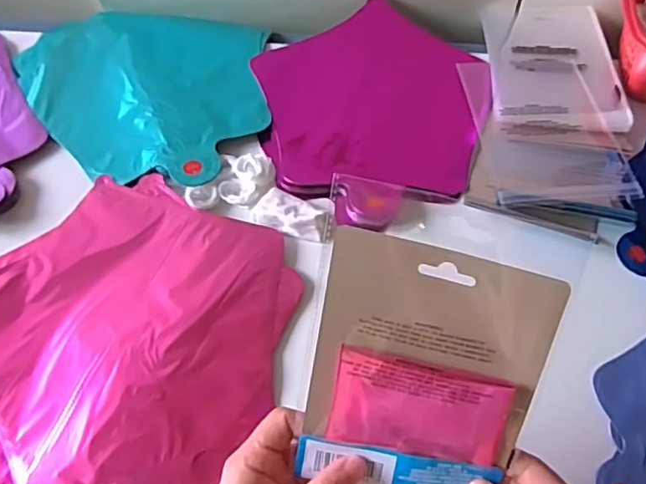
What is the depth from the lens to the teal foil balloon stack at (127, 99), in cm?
54.8
